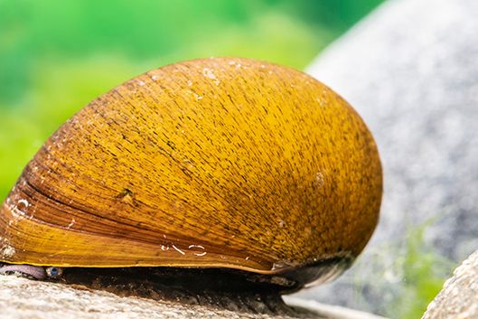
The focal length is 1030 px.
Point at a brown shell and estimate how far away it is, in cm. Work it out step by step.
Location: (199, 177)
Endpoints: (6, 199), (378, 158)
Span in the image = √((378 − 6)² + (199 − 158)²) = 374 px
Actual span ≈ 2.3 cm
Depth = focal length × actual span ÷ span in the image = 1030 × 2.3 ÷ 374 = 6.3 cm
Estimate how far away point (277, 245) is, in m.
0.064
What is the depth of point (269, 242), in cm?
6.4
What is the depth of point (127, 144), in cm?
6.3
